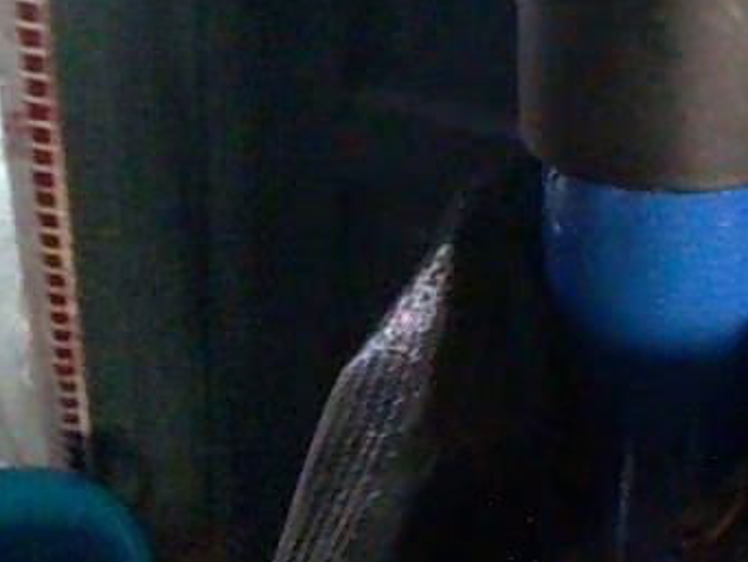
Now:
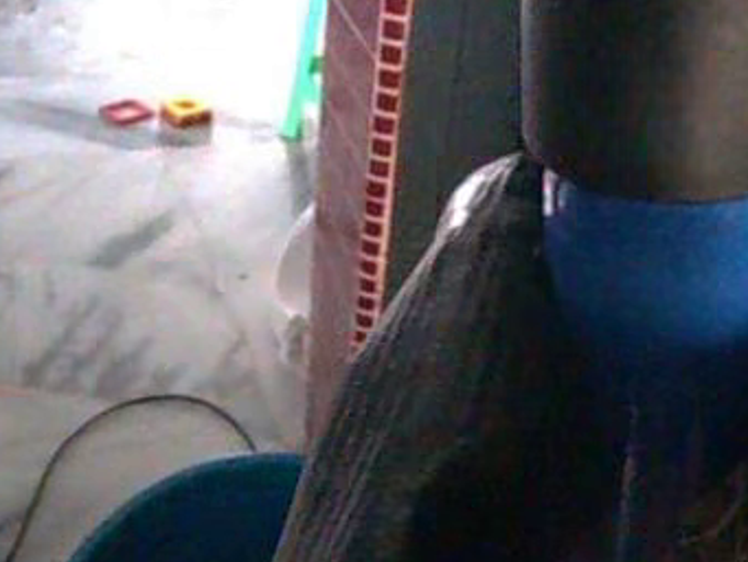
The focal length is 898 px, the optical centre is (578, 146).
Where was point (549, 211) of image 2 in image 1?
on the gripper
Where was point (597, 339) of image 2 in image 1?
on the gripper
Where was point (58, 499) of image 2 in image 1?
out of view
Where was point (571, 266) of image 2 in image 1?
on the gripper
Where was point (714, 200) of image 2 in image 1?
moved
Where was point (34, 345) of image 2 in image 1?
out of view
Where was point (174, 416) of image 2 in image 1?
out of view
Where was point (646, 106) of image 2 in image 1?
on the gripper
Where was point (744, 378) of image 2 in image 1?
on the gripper
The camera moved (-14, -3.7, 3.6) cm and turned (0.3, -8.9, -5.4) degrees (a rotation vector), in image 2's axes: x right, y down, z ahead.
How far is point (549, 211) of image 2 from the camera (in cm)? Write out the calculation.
In image 1: it moves with the camera, so can't triangulate
Depth ≈ 7.0 cm
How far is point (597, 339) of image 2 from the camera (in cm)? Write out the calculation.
In image 1: it moves with the camera, so can't triangulate
Depth ≈ 6.8 cm
